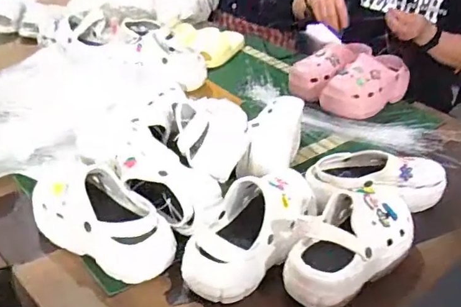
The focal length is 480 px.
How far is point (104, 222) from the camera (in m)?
0.642
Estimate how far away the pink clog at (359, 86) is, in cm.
112.9
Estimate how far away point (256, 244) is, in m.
0.644
